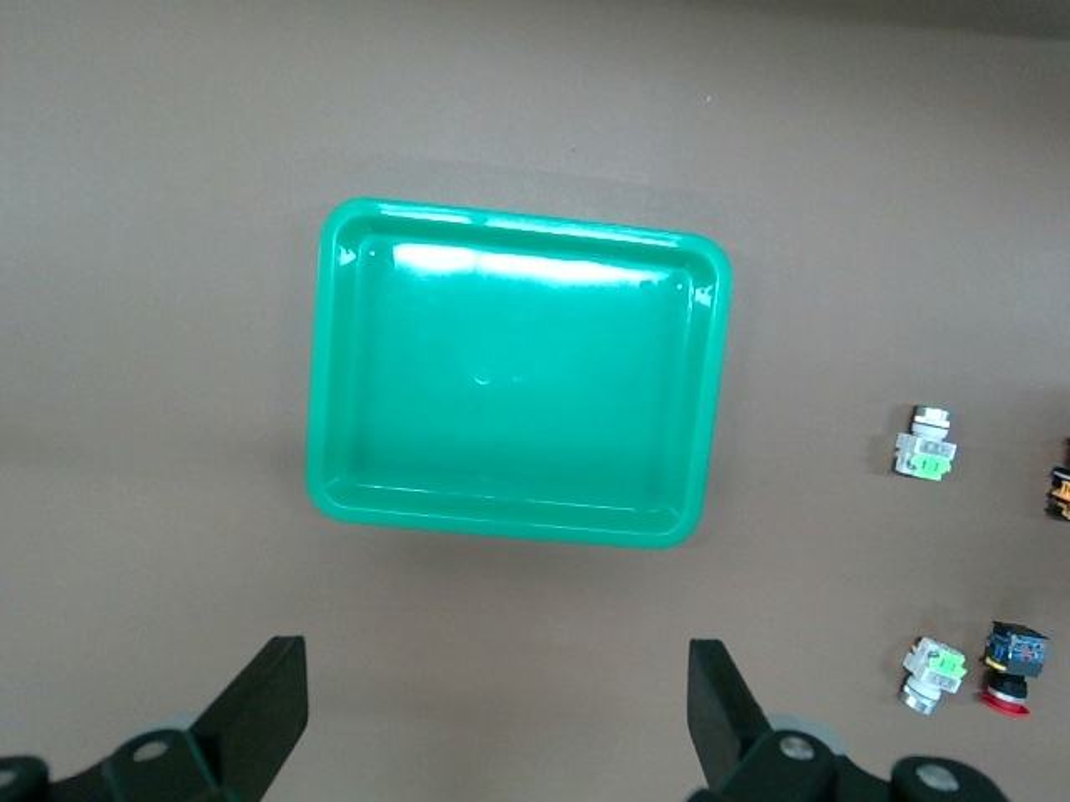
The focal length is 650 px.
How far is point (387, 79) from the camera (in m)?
0.522
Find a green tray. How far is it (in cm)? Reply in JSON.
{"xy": [502, 401], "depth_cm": 56.0}
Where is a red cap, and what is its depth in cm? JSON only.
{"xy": [1005, 705], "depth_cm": 59.4}
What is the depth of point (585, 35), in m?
0.524
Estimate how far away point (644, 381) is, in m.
0.563
